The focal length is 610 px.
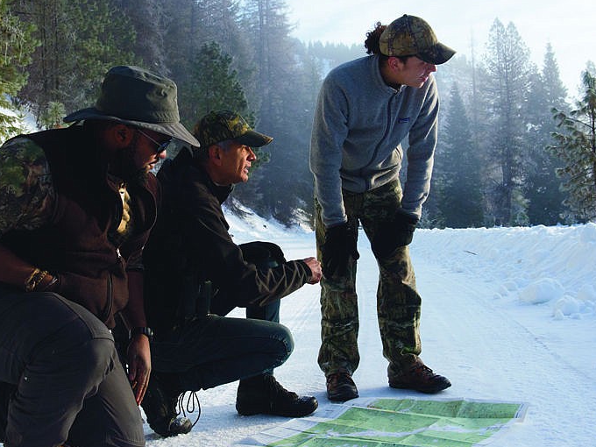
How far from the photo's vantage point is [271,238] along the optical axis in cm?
3070

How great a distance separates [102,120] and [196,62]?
28.2 metres

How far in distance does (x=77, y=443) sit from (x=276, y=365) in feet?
3.45

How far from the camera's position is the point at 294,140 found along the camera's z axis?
44.6 m

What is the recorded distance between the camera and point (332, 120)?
3.43 meters

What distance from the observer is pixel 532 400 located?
3062mm

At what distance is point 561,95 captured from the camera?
2299 inches

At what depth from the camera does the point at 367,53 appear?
3666 mm

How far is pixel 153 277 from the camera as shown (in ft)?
8.78

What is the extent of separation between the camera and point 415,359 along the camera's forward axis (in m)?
3.46

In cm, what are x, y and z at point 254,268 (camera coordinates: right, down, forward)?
(-19, 20, 271)

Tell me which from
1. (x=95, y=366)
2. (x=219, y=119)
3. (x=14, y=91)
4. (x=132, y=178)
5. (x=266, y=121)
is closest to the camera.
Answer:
(x=95, y=366)

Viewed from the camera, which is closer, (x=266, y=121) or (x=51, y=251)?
(x=51, y=251)

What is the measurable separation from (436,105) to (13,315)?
8.84 ft

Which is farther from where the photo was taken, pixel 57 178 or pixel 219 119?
pixel 219 119

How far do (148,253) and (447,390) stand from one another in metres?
1.78

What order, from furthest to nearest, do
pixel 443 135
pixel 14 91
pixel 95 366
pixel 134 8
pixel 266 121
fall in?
pixel 443 135
pixel 266 121
pixel 134 8
pixel 14 91
pixel 95 366

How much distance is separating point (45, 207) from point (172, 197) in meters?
0.73

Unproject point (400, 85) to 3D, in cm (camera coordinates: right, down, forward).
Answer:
(58, -79, 352)

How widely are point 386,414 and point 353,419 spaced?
0.56 ft

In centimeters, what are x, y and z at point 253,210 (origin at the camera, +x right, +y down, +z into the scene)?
(-280, -80, 3833)

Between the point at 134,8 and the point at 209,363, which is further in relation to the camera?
the point at 134,8

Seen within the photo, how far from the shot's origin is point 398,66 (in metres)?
3.31
